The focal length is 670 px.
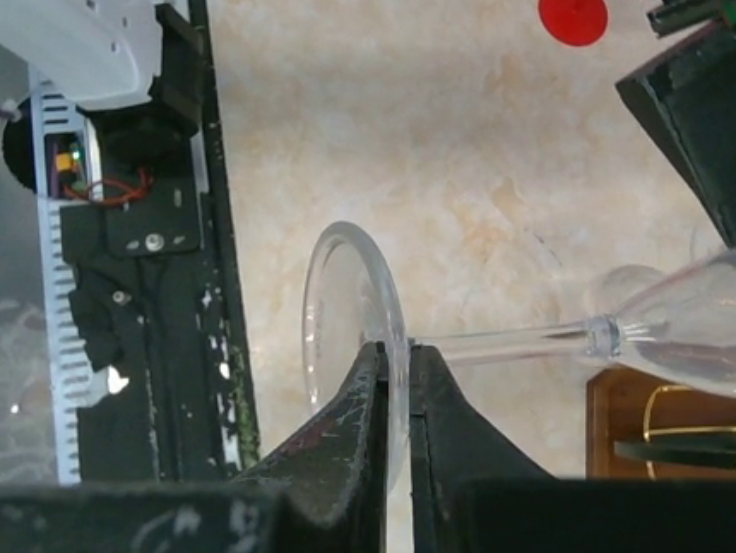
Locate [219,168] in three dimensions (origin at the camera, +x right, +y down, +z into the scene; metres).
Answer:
(-0.123, -0.091, 0.569)

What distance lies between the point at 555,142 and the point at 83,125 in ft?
1.352

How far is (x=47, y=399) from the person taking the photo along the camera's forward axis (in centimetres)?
51.7

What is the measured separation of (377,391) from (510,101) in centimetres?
56.2

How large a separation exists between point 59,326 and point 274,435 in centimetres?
18.4

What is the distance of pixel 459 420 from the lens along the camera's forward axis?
9.2 centimetres

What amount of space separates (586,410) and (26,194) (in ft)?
1.626

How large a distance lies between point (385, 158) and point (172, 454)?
0.297m

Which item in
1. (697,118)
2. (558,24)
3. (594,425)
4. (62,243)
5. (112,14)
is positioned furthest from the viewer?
(558,24)

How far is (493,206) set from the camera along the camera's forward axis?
60.1cm

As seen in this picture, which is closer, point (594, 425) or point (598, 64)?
point (594, 425)

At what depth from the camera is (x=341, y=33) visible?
1.977ft

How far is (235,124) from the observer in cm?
57.6

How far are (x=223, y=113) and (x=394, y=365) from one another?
19.65 inches

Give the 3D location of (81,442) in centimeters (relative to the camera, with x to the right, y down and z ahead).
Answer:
(-21.1, 12.2, 51.5)

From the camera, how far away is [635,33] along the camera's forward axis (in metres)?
0.653

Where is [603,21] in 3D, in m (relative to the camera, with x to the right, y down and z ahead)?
(0.236, -0.256, 0.645)

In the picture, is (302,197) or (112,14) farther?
(302,197)

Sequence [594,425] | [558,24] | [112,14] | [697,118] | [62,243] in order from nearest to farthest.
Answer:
[697,118], [112,14], [62,243], [594,425], [558,24]

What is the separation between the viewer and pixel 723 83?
230 millimetres

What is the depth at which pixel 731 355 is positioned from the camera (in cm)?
19.3

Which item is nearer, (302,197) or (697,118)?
(697,118)

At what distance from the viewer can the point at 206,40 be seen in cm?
58.7
